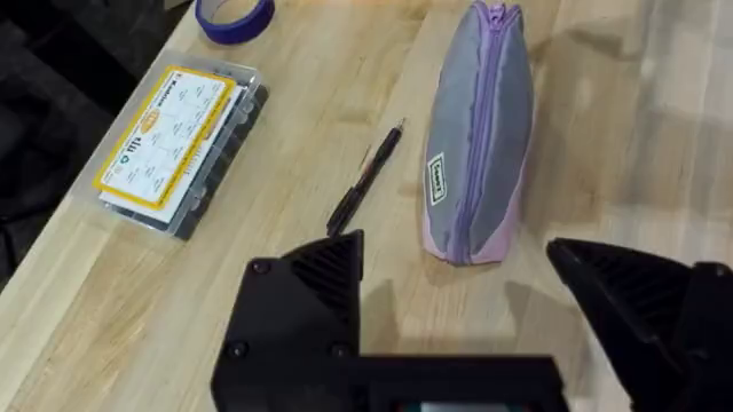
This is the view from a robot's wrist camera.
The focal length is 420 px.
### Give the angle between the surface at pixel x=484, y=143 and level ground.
7°.

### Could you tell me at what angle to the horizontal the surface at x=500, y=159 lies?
71°.

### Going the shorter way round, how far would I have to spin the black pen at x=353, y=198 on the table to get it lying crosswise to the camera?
59°.

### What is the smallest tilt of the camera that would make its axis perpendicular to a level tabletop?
24°.

